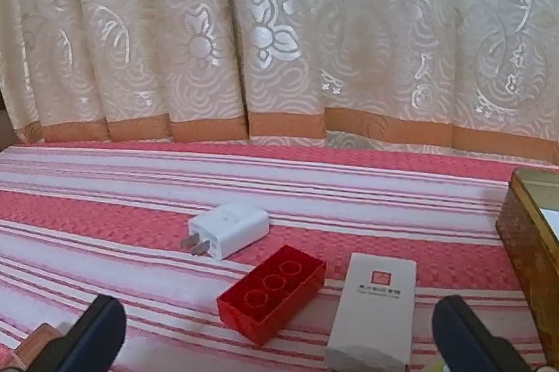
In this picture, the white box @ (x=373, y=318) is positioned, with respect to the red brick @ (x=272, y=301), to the right.
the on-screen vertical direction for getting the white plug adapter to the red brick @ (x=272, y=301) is down
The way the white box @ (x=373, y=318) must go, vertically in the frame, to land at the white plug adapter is up.
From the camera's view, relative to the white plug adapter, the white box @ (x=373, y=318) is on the right.
